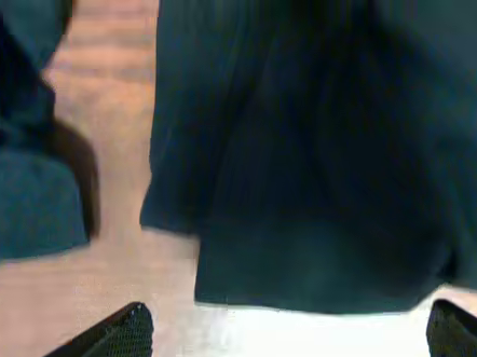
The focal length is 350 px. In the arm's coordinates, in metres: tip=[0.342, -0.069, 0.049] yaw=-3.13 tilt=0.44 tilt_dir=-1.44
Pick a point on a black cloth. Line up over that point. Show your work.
Black cloth: pixel (7, 200)
Spot straight below the gripper: (287, 269)
Error right in the image ≈ -0.124 m
Error up in the image ≈ 0.028 m
Image right, in the arm's axes = (cos(yaw), sin(yaw)) = (cos(-3.13), sin(-3.13)) = (-1.000, -0.012)
Image up, in the arm's axes = (-sin(yaw), cos(yaw)) = (0.012, -1.000)
Move = error right · image right + error up · image up = -0.124 · (-1.000, -0.012) + 0.028 · (0.012, -1.000) = (0.124, -0.027) m
Target = tip + move = (0.342, -0.069) + (0.124, -0.027) = (0.466, -0.096) m
Length of the move = √(0.124² + (-0.027)²) = 0.127 m
Lined up already (within 0.02 m)? 0.127 ≥ 0.02, so no
